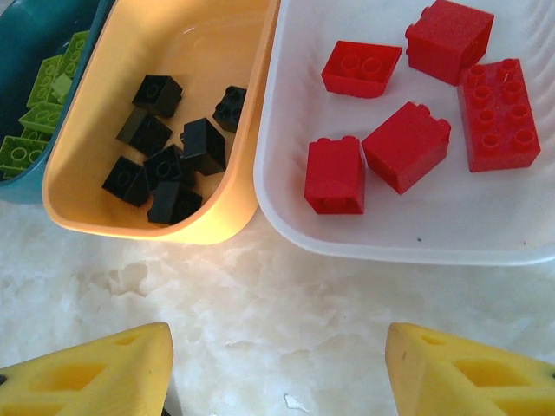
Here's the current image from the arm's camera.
<question>Distance between the white tub at column 486, row 217 and point column 70, row 204 please
[A] 6.6 inches
[B] 11.1 inches</question>
<answer>B</answer>
<question>Distance between point column 119, row 35 and point column 62, row 264 please
[A] 8.3 inches
[B] 17.4 inches
[C] 36.1 inches</question>
<answer>A</answer>
<question>Distance between point column 473, row 355 and point column 530, row 81 please
[A] 8.3 inches
[B] 18.3 inches</question>
<answer>A</answer>
